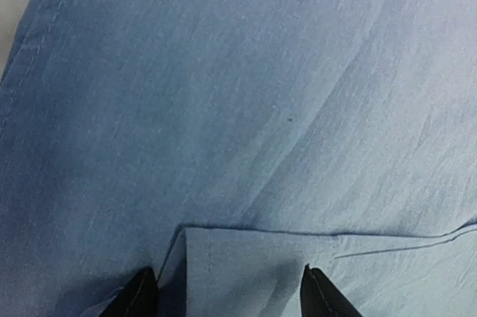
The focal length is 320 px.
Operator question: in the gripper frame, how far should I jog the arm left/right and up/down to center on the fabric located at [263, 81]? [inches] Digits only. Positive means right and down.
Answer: 0.4, -2.3
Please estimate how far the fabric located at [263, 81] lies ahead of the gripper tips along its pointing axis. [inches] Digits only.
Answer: 0.9
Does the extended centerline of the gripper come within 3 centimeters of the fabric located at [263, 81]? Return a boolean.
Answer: False
